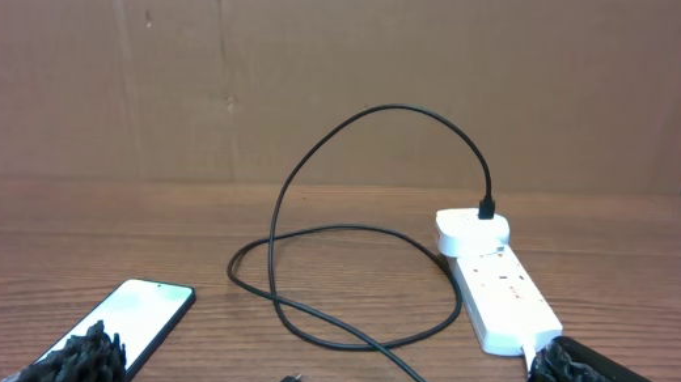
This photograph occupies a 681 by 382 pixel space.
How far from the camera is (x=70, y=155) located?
640 millimetres

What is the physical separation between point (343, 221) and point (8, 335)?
0.347 m

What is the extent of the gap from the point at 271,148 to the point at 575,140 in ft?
1.426

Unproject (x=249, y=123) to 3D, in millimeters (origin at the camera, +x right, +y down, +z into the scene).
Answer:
(-131, -96, 612)

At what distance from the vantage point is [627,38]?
1.796 feet

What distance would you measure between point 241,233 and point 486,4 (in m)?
0.418

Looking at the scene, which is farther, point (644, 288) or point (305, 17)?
point (305, 17)

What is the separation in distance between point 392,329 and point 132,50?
501 mm

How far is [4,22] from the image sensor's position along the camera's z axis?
57.2 cm

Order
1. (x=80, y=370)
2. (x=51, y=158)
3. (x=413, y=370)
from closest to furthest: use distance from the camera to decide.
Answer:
(x=80, y=370)
(x=413, y=370)
(x=51, y=158)

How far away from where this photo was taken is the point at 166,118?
2.013ft

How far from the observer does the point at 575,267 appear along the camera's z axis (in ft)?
1.476

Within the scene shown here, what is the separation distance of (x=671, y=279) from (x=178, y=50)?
642 millimetres

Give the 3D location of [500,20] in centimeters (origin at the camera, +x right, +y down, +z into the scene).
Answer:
(20.5, -21.9, 54.7)

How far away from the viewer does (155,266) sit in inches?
17.33

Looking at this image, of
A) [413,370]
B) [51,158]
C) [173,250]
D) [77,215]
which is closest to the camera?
[413,370]

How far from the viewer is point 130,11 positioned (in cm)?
56.1

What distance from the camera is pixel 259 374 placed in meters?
0.316

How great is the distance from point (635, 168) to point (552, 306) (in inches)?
13.93

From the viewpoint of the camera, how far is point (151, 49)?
1.897ft

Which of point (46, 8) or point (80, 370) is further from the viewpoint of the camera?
point (46, 8)

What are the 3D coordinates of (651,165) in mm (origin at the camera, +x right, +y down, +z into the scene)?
(451, -37, 613)
